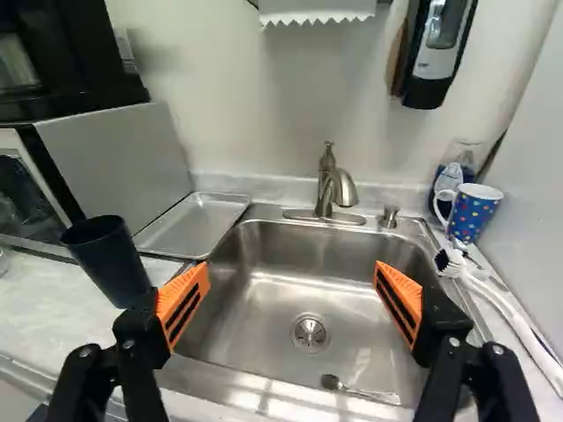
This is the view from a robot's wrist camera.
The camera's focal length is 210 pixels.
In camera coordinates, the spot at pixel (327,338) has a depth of 53.5 cm.
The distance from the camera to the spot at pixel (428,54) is 40.1 cm.
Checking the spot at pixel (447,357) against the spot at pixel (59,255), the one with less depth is the spot at pixel (447,357).
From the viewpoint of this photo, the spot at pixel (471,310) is 37.3 cm away.
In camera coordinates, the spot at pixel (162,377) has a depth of 29.9 cm.
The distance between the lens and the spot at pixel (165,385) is 29.1 cm.
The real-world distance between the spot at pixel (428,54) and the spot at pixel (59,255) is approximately 89.2 cm.
